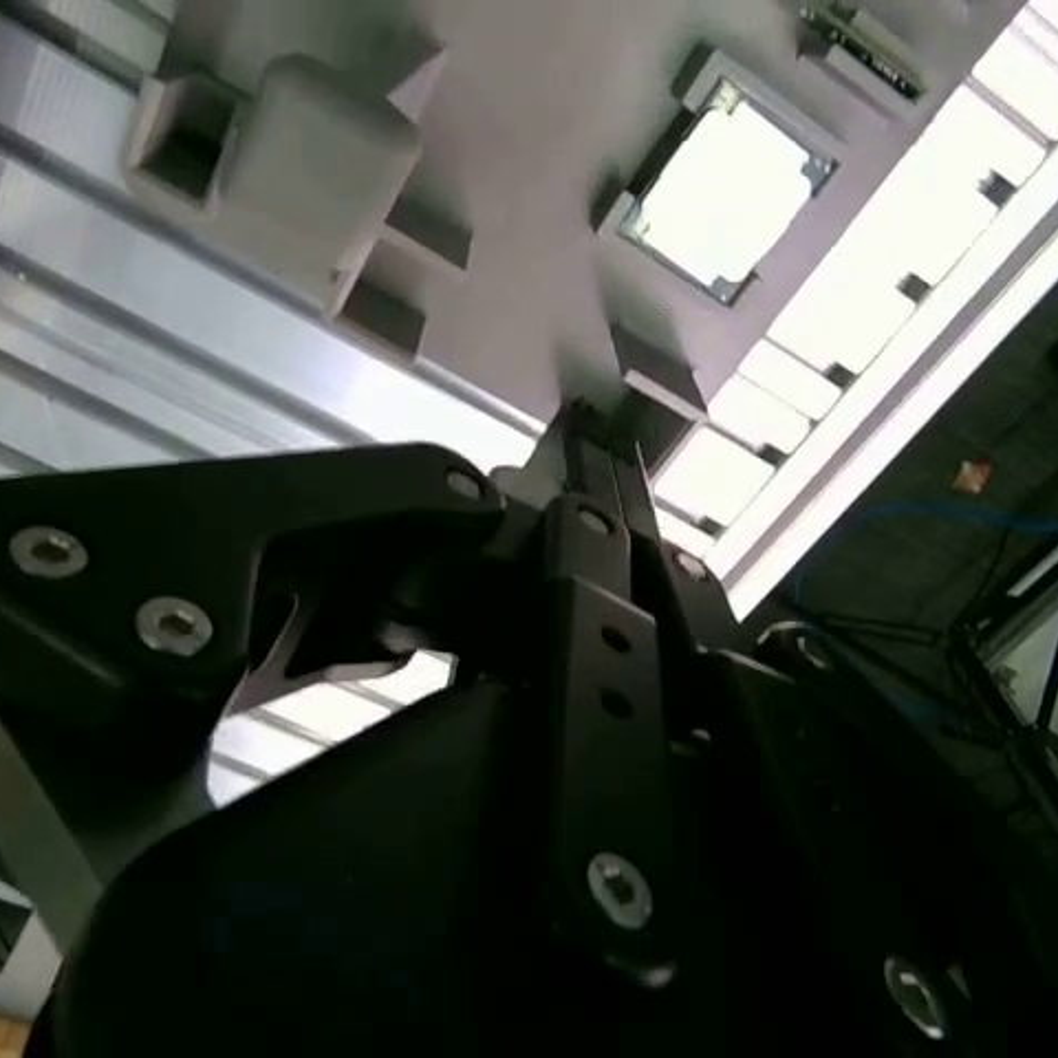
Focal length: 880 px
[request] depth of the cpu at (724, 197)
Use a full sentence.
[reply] The cpu at (724, 197) has a depth from the camera of 27.5 cm.
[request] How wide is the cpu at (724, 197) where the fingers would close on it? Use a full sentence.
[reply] The real width of the cpu at (724, 197) is roughly 4.4 cm.
